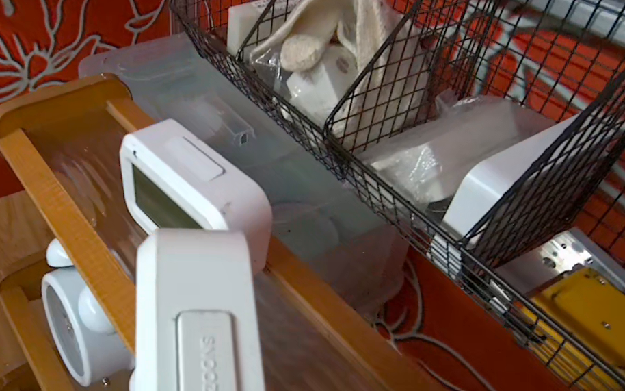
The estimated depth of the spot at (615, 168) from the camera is 14.4 inches.
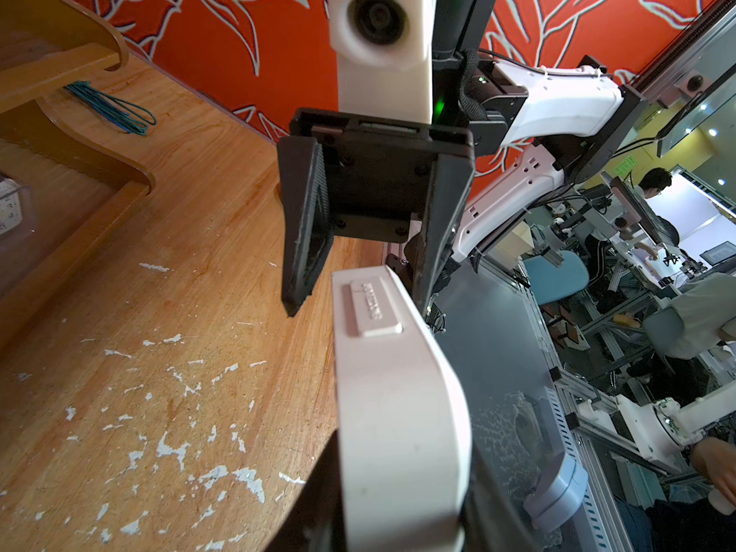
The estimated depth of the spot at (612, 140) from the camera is 13.8 inches.
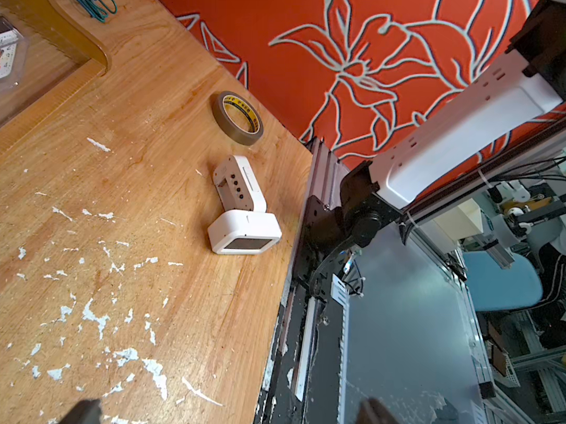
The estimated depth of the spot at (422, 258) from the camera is 35.7 inches.
